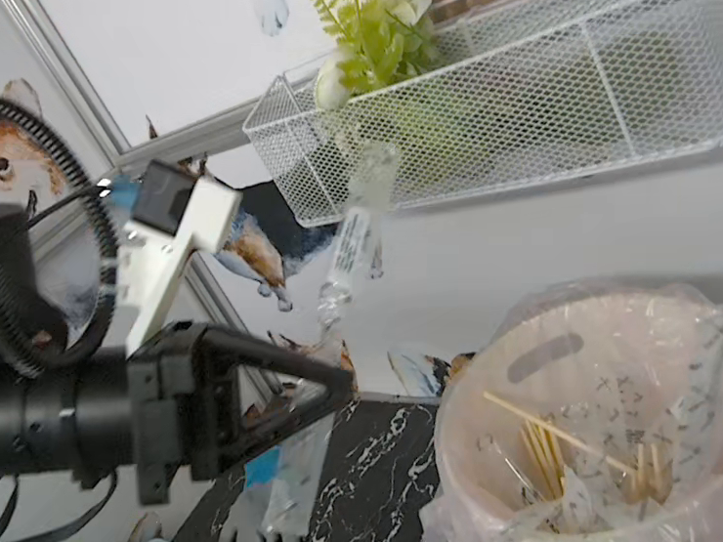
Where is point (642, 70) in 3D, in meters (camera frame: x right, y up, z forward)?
(0.174, 0.117, 0.411)

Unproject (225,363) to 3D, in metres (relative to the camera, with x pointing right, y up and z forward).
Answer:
(-0.067, -0.041, 0.317)

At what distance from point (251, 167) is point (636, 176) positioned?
46.2 cm

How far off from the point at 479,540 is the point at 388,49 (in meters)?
0.330

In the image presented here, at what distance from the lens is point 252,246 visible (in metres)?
0.940

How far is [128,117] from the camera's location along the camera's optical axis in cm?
89.5

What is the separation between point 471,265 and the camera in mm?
772

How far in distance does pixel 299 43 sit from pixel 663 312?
438 millimetres

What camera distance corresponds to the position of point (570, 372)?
0.501m

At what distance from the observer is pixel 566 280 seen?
0.715 metres

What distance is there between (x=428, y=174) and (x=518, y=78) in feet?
0.379

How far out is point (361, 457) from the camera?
2.845ft

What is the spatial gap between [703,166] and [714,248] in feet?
0.257

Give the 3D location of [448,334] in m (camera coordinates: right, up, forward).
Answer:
(0.110, -0.075, 0.856)

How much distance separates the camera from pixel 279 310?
997mm

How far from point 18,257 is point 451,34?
0.390 m

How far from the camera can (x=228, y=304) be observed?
104.3cm

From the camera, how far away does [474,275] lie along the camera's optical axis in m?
0.778
